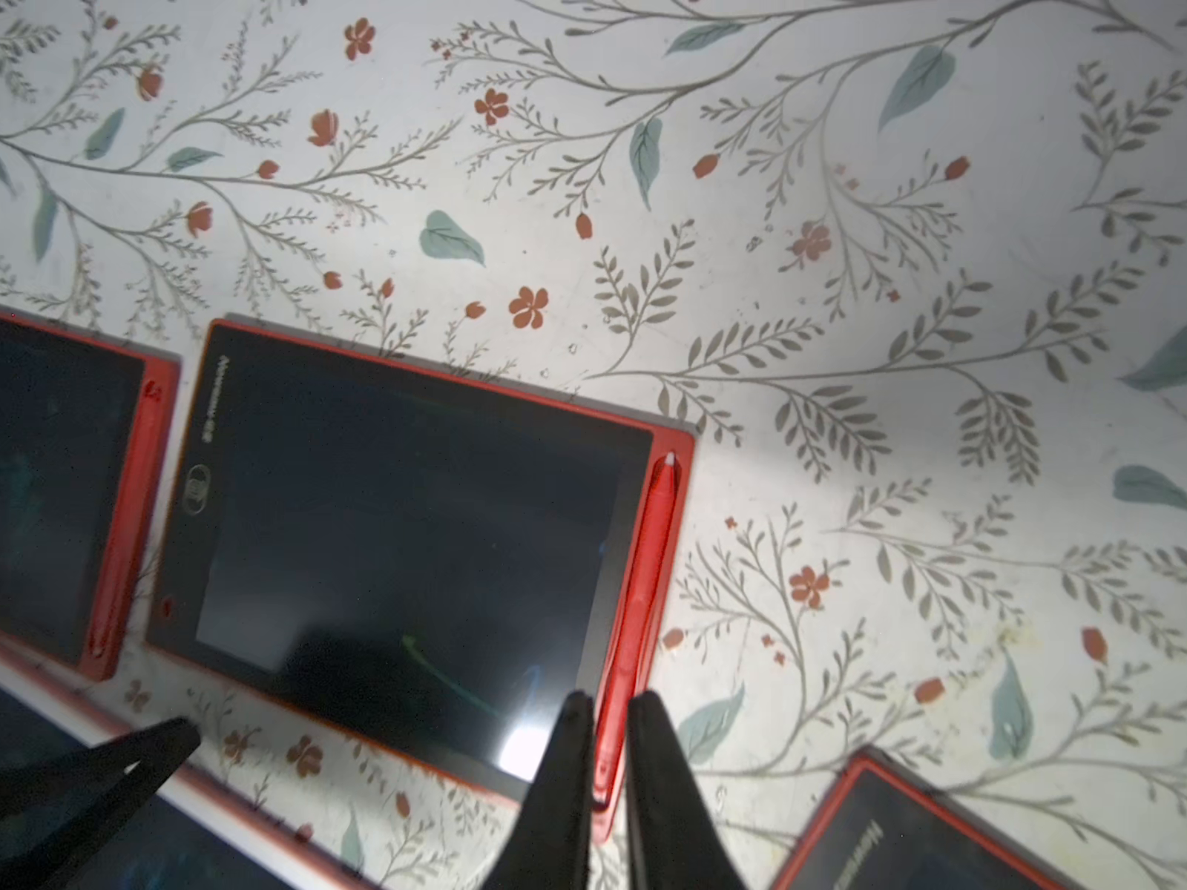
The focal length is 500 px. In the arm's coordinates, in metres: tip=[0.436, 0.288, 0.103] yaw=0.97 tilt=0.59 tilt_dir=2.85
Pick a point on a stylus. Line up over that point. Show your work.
Stylus: pixel (646, 570)
Going straight down, the gripper lands at: (671, 610)
Error right in the picture ≈ -0.008 m
Error up in the picture ≈ 0.014 m
Picture right, in the arm's axes = (cos(yaw), sin(yaw)) = (cos(0.97), sin(0.97)) = (0.565, 0.825)
Picture up, in the arm's axes = (-sin(yaw), cos(yaw)) = (-0.825, 0.565)
Move = error right * picture right + error up * picture up = -0.008 * (0.565, 0.825) + 0.014 * (-0.825, 0.565) = (-0.016, 0.001) m
Goal = tip + move = (0.436, 0.288) + (-0.016, 0.001) = (0.420, 0.289) m
Length of the move = sqrt((-0.016)^2 + 0.001^2) = 0.016 m
Lined up before the move (within 0.02 m)? 0.016 < 0.02, so yes
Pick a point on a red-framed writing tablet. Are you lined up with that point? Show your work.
Red-framed writing tablet: pixel (406, 554)
Going straight down, the gripper lands at: (671, 610)
Error right in the picture ≈ -0.107 m
Error up in the picture ≈ 0.016 m
Picture right, in the arm's axes = (cos(yaw), sin(yaw)) = (cos(0.97), sin(0.97)) = (0.565, 0.825)
Picture up, in the arm's axes = (-sin(yaw), cos(yaw)) = (-0.825, 0.565)
Move = error right * picture right + error up * picture up = -0.107 * (0.565, 0.825) + 0.016 * (-0.825, 0.565) = (-0.074, -0.079) m
Goal = tip + move = (0.436, 0.288) + (-0.074, -0.079) = (0.362, 0.209) m
Length of the move = sqrt((-0.074)^2 + (-0.079)^2) = 0.108 m
Lined up (within 0.02 m)? 0.108 >= 0.02, so no
